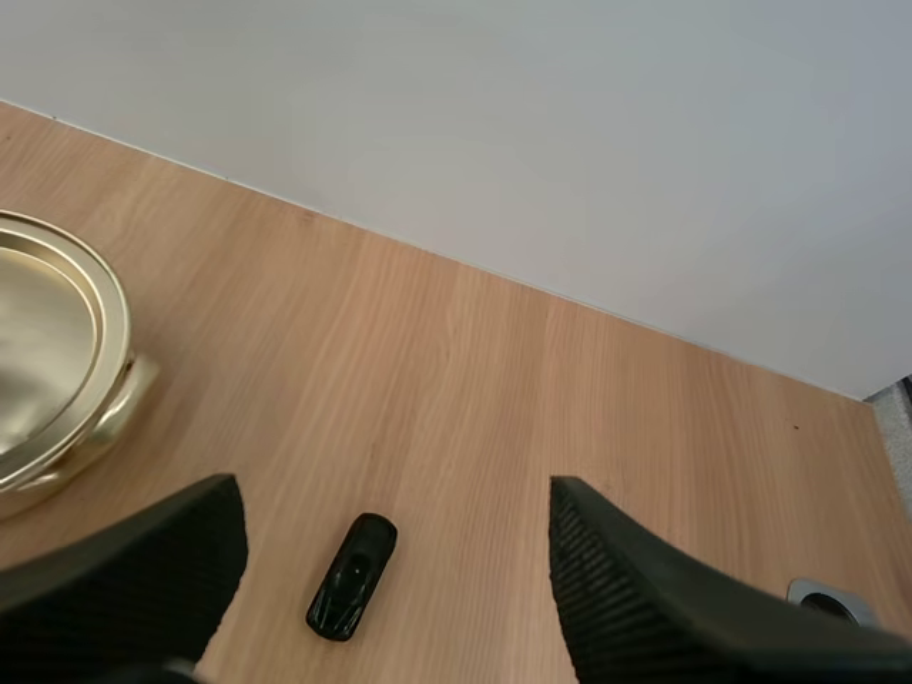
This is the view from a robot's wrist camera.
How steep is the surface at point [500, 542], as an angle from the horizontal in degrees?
0
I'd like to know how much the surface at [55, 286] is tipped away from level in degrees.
7
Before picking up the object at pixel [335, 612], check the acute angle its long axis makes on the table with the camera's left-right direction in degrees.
67
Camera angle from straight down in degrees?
37
